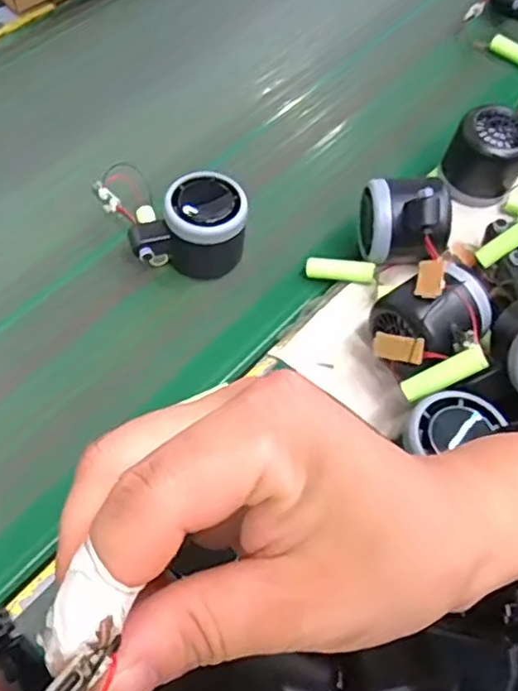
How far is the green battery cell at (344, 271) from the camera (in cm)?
46.6
